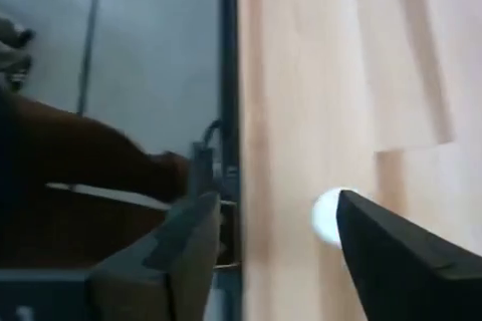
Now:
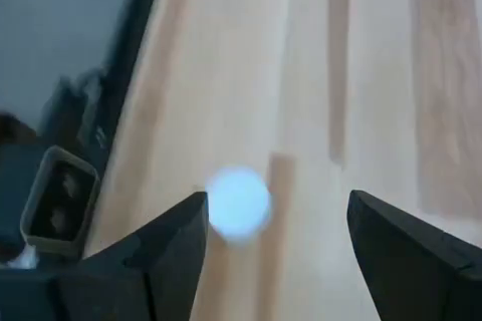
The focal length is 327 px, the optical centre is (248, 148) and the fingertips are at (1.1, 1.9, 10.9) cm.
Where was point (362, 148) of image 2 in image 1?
[471, 118]
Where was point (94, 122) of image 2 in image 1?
[223, 163]
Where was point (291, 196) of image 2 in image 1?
[404, 187]
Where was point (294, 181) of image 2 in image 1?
[404, 172]
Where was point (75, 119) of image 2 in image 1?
[209, 169]
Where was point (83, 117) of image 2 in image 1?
[214, 165]
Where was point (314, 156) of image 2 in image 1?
[419, 143]
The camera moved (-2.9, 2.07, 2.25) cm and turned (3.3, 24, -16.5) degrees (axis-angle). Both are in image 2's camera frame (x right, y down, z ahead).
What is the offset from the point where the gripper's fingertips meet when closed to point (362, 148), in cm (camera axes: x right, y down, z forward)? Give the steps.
In image 1: (471, 118)
Lens distortion: small
Without the rotation = (471, 118) rotated by (-3.3, -24, 16.5) degrees = (306, 177)
Parallax in x = 306 - 362 = -56 px
Pixels from centre = 306 - 248 = 58 px
Depth = (focal length * move right - pixels from centre * move ahead) / parallax = (327 * (-2.9) - 58 * 2.25) / (-56) = (-948.3 - 130.5) / (-56) = -1078.8 / (-56) = 19.3 cm
Right of the camera = (x - centre x) * depth / focal length = (362 - 248) * 19.3 / 327 = 6.7 cm
Down from the camera = (y - centre y) * depth / focal length = (148 - 148) * 19.3 / 327 = 0.0 cm
From the fingertips = (right, down, depth) - fingertips = (6.7, 0.0, 19.3) - (1.1, 1.9, 10.9) = (5.6, -1.9, 8.4) cm
Between the fingers? no
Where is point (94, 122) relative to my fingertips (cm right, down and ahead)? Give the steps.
In image 1: (223, 163)
Lens distortion: small
Without the rotation = (223, 163) rotated by (-3.3, -24, 16.5) degrees = (66, 155)
Parallax in y = 155 - 122 = 33 px
Pixels from centre = 155 - 148 = 7 px
Depth = (focal length * move down - pixels from centre * move ahead) / parallax = (327 * 2.07 - 7 * 2.25) / 33 = (676.89 - 15.75) / 33 = 661.14 / 33 = 20.0 cm
Right of the camera = (x - centre x) * depth / focal length = (94 - 248) * 20.0 / 327 = -9.4 cm
Down from the camera = (y - centre y) * depth / focal length = (122 - 148) * 20.0 / 327 = -1.6 cm
From the fingertips = (right, down, depth) - fingertips = (-9.4, -1.6, 20.0) - (1.1, 1.9, 10.9) = (-10.5, -3.5, 9.1) cm
Between the fingers? no
